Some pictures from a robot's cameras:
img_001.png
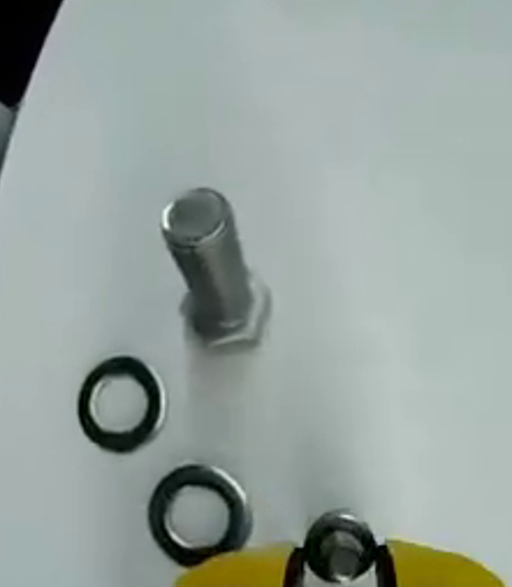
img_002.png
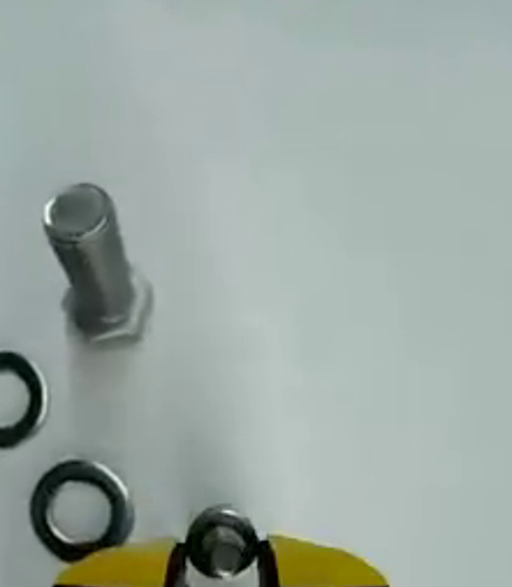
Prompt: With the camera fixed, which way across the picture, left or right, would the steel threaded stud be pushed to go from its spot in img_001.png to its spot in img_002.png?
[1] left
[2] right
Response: 1

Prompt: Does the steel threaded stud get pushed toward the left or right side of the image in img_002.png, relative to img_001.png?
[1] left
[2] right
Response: 1

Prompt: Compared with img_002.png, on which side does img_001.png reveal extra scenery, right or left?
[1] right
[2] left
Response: 2

